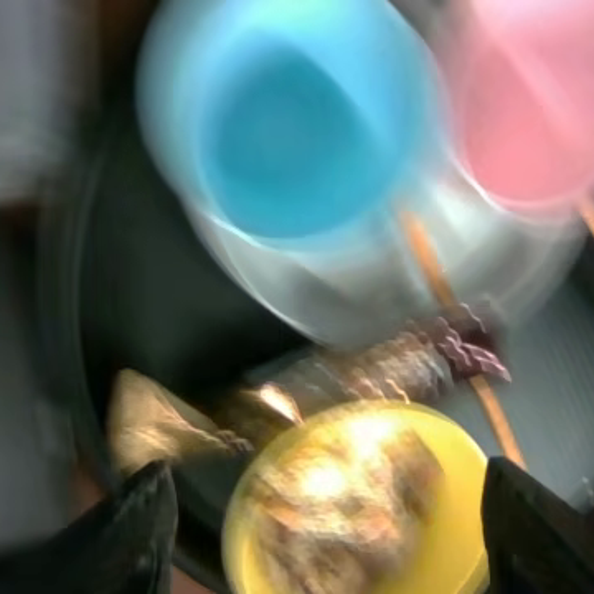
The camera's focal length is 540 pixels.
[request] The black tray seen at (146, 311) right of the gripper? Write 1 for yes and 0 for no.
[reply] 0
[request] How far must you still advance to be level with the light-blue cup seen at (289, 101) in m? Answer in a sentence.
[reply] The light-blue cup seen at (289, 101) lies ahead of the gripper tips, along the gripper axis, by 0.172 meters.
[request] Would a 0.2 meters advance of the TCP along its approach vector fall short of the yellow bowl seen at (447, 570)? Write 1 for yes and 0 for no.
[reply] 0
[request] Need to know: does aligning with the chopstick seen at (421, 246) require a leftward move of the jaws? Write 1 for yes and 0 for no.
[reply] 0
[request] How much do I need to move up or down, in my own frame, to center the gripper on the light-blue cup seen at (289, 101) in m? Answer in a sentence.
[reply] Measured in the wrist cam image, the light-blue cup seen at (289, 101)'s vertical distance from the end effector's aim line is 0.047 meters up.
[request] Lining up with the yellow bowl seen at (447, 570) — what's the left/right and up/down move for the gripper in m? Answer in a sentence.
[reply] The lateral and vertical move bringing the gripper in line with the yellow bowl seen at (447, 570) is 0.057 meters right and 0.163 meters down.
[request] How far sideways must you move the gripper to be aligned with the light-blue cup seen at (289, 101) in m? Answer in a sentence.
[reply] The lateral offset of the light-blue cup seen at (289, 101) from the gripper fingertips is 0.018 meters left.
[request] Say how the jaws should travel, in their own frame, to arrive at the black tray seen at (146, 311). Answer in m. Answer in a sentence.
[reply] In the end effector's own frame, reaching the black tray seen at (146, 311) takes a move of 0.082 meters left, 0.037 meters down and 0.139 meters forward.
